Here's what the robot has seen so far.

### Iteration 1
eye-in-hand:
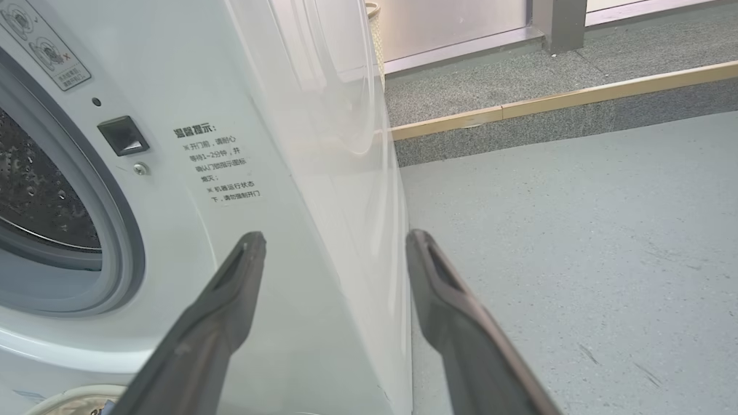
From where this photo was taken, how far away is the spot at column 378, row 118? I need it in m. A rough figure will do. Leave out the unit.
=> 0.52
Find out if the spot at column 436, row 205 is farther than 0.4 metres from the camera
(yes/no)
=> yes
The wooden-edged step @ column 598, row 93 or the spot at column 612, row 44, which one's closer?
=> wooden-edged step @ column 598, row 93

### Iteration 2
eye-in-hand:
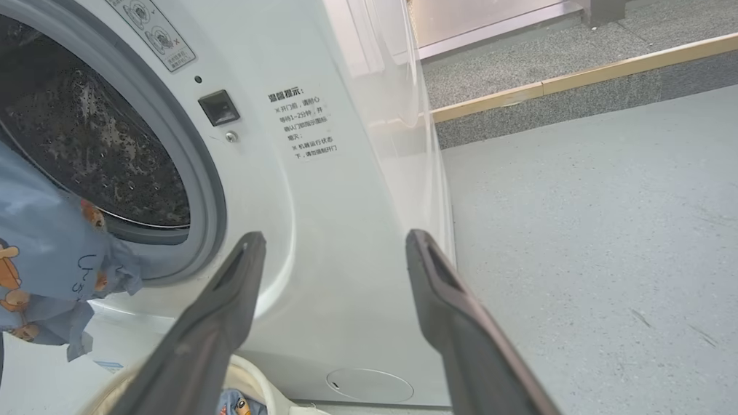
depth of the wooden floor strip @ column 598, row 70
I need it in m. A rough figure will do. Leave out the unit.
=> 0.84
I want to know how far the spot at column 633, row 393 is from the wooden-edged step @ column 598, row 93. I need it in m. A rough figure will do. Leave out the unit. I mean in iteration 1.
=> 0.63
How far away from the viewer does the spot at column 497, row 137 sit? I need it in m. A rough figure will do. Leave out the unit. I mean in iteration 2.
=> 0.96
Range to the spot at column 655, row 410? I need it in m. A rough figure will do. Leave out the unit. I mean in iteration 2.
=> 0.45
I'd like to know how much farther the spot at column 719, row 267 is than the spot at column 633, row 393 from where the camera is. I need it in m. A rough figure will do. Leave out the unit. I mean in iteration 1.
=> 0.10
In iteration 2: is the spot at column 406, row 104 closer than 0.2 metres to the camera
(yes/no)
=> no
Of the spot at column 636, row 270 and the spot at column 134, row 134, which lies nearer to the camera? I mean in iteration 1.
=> spot at column 134, row 134
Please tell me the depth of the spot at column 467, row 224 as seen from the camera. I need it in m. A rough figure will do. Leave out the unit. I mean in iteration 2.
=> 0.77
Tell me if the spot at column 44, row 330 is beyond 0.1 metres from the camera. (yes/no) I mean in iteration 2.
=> yes
